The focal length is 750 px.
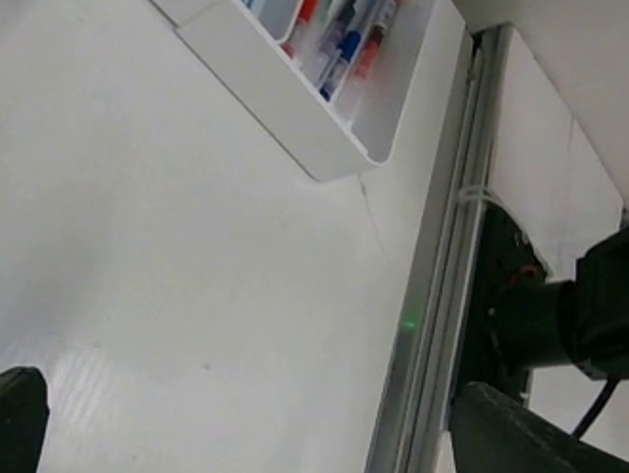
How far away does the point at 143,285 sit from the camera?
34.2cm

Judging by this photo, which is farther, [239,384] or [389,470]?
[389,470]

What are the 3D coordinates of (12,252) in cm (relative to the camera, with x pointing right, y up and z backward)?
(-12.2, -0.6, -29.5)

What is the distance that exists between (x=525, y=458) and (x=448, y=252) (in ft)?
1.576

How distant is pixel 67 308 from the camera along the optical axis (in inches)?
12.17

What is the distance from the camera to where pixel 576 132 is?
0.785 m

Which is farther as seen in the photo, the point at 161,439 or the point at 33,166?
the point at 161,439

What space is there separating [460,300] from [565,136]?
0.954 ft

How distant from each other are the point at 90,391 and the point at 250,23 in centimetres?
19.1

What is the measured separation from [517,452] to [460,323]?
43.8cm

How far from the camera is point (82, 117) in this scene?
33.6cm

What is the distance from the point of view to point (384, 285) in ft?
1.613

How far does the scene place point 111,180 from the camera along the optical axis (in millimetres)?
341

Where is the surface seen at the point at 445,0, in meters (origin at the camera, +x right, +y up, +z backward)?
(0.105, 0.190, -0.633)

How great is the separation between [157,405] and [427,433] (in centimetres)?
22.9

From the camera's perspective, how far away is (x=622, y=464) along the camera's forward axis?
0.098 m

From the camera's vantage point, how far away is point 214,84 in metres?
0.406

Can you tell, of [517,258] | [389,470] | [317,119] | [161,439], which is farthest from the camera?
[517,258]

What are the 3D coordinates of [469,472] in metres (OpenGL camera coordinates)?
(0.028, -0.043, -0.133)

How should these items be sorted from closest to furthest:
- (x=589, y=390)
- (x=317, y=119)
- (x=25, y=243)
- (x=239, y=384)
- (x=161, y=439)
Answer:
(x=25, y=243)
(x=161, y=439)
(x=239, y=384)
(x=317, y=119)
(x=589, y=390)

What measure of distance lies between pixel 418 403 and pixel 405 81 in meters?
0.212

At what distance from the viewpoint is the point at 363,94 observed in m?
0.499

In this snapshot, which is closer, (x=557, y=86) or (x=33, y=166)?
(x=33, y=166)
